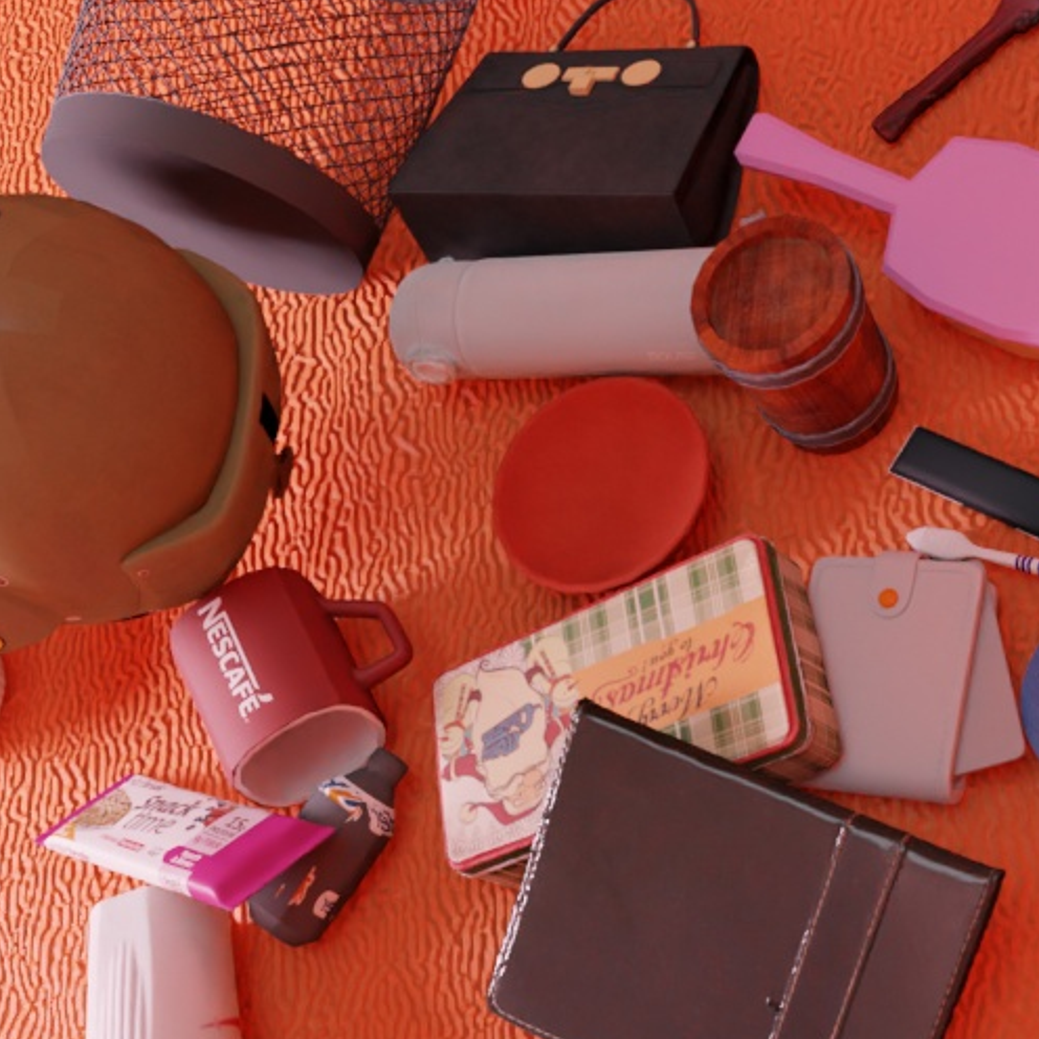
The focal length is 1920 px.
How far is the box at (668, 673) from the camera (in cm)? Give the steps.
Opposite edges: (436, 771), (821, 642)
True size parallel to the image plane ≈ 19.7 cm
Size in the image = √((821 - 436)² + (771 - 642)²) = 406 px
Depth = focal length × true size / size in the image = 1920 × 19.7 / 406 = 93.2 cm
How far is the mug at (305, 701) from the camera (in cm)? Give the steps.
Opposite edges: (254, 571), (346, 773)
True size parallel to the image plane ≈ 11.8 cm
Size in the image = √((346 - 254)² + (773 - 571)²) = 222 px
Depth = focal length × true size / size in the image = 1920 × 11.8 / 222 = 102.1 cm
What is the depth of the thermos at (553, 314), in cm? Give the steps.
Opposite edges: (389, 327), (692, 312)
True size parallel to the image plane ≈ 16.3 cm
Size in the image = √((692 - 389)² + (327 - 312)²) = 303 px
Depth = focal length × true size / size in the image = 1920 × 16.3 / 303 = 103.3 cm
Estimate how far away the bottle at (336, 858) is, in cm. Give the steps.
Opposite edges: (392, 753), (268, 933)
True size parallel to the image plane ≈ 11.4 cm
Size in the image = √((392 - 268)² + (933 - 753)²) = 219 px
Depth = focal length × true size / size in the image = 1920 × 11.4 / 219 = 99.9 cm
